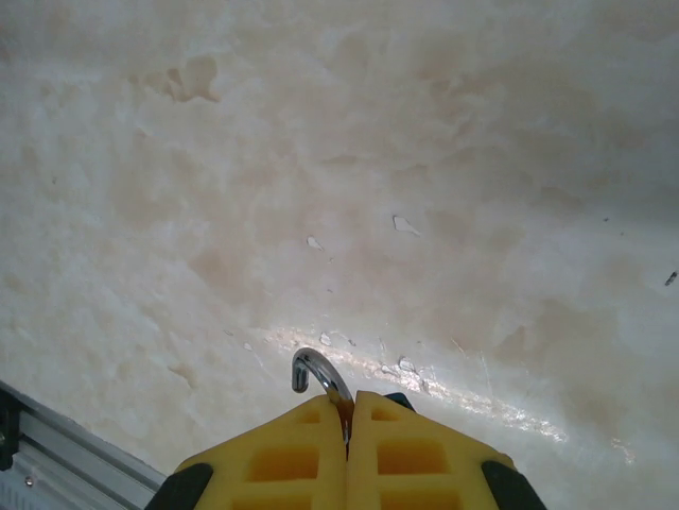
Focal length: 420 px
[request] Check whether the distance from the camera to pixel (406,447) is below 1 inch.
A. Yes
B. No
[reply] B
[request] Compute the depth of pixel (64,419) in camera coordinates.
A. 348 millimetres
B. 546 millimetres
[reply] A
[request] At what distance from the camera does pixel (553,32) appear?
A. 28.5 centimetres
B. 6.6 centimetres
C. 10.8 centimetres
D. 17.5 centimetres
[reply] D
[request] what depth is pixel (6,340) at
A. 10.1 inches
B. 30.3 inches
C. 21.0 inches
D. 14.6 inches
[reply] D
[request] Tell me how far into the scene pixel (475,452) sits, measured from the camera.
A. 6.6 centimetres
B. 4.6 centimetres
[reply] A
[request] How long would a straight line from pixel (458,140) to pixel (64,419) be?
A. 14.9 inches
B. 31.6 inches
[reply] A
